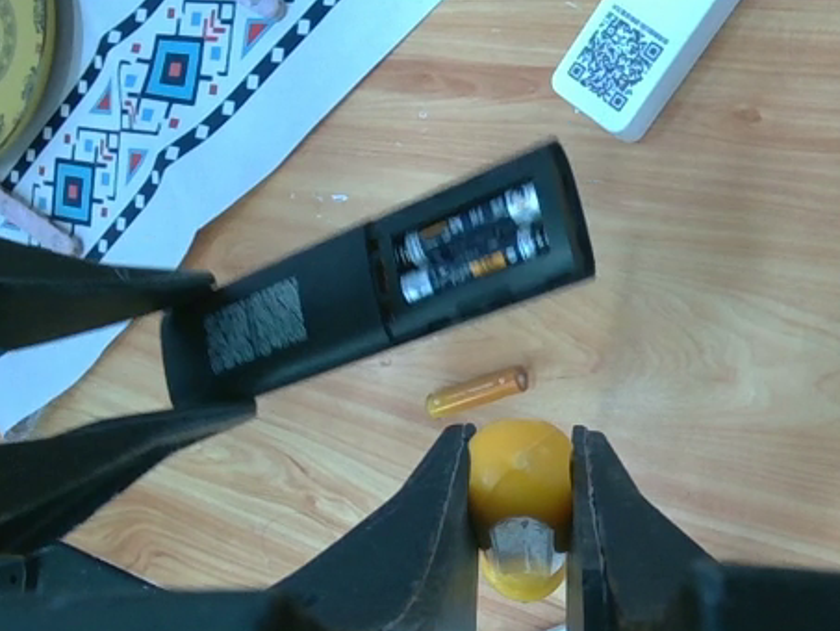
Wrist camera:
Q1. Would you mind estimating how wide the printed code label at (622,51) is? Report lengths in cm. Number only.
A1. 2.4

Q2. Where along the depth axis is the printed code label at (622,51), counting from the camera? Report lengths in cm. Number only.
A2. 27.0

